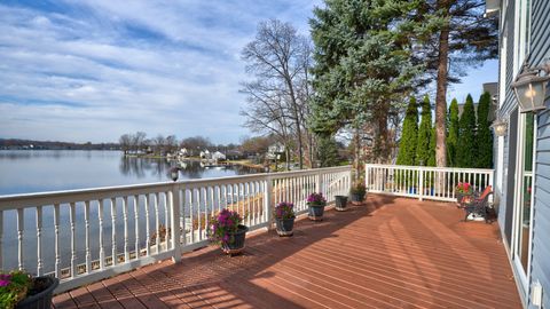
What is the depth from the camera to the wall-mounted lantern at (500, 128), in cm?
482.2
